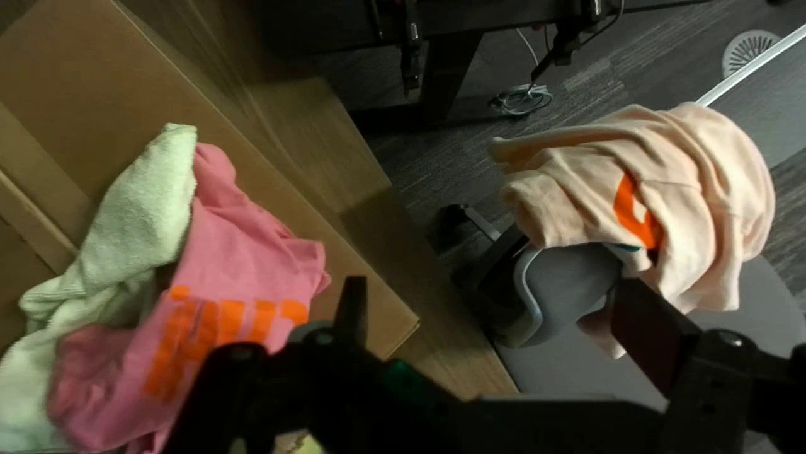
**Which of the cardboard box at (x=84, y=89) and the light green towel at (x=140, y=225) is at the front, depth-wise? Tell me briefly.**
Closer: the light green towel

